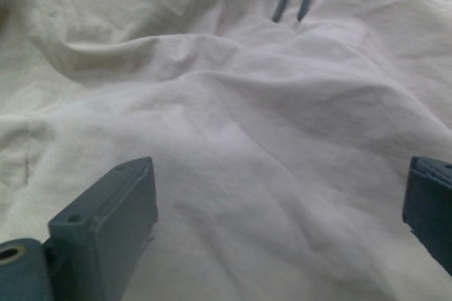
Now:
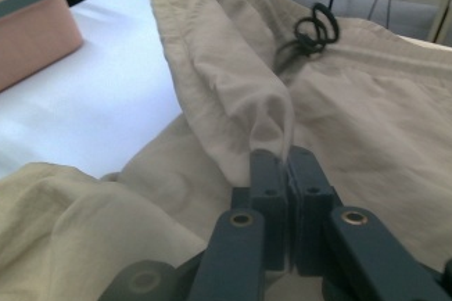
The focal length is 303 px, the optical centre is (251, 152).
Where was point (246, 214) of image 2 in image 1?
on the gripper
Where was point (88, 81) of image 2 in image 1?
out of view
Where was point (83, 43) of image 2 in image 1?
out of view
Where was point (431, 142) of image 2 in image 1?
out of view
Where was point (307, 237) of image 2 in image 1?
on the gripper
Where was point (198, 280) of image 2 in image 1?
on the gripper
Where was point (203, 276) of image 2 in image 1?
on the gripper
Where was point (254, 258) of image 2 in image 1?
on the gripper
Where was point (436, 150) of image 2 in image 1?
out of view
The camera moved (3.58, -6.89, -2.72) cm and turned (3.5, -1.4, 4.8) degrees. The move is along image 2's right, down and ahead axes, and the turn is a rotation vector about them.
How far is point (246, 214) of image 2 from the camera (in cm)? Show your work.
Same point in image 1: it moves with the camera, so can't triangulate
Depth ≈ 7.3 cm
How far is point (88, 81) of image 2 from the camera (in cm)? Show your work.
Same point in image 1: out of view, so can't triangulate
Depth ≈ 36.9 cm
